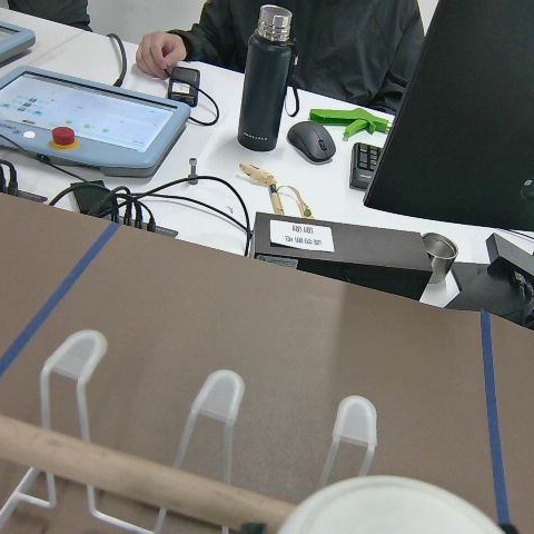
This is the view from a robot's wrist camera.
Question: Camera-to-big black monitor at (533,97) range, in cm? Leave out the unit.
Answer: 51.2

Question: Taking depth into account, what's the distance between the dowel at (122,473) and the dark flask at (268,45), in cm? Leave out the unit.
Answer: 73.1

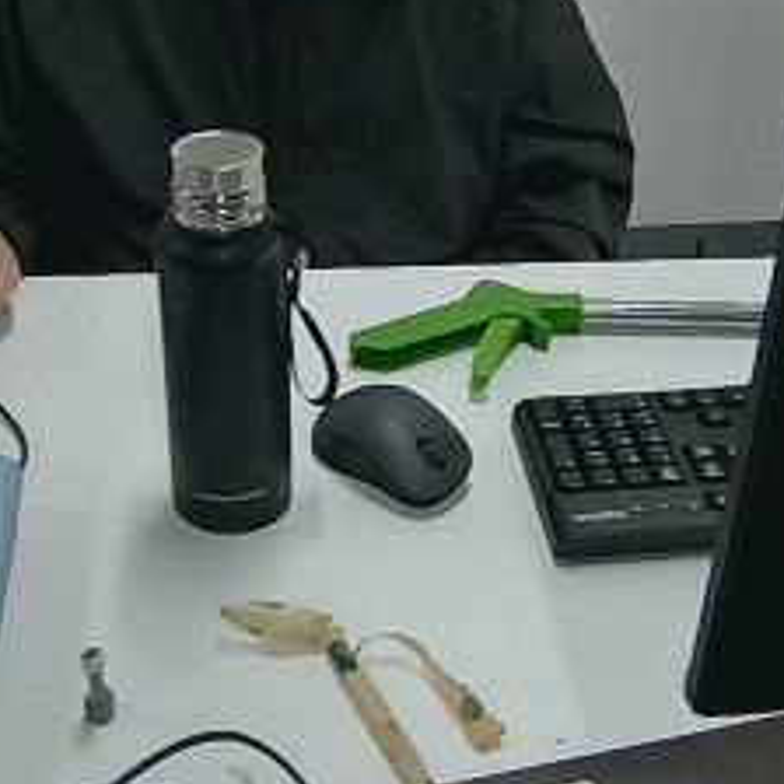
Question: Camera-to-dark flask range, in cm? Leave out the unit.
Answer: 82.5

Question: Taking depth into account, what's the distance between the black keyboard at (631,470) and the dark flask at (218,250), in cm? Leave out the unit.
Answer: 27.7

